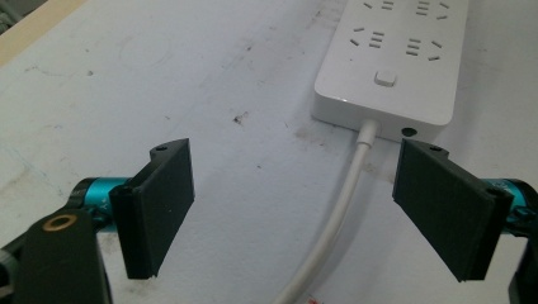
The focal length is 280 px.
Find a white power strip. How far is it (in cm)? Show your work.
Position in the image: (387, 79)
Endpoints: (327, 55), (457, 74)
Apparent size = √((457 - 327)² + (74 - 55)²) = 131 px
Physical size ≈ 8.7 cm
Depth = focal length × physical size / apparent size = 280 × 8.7 / 131 = 18.6 cm
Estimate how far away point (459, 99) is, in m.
0.21
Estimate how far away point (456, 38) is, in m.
0.20
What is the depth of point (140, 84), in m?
0.24
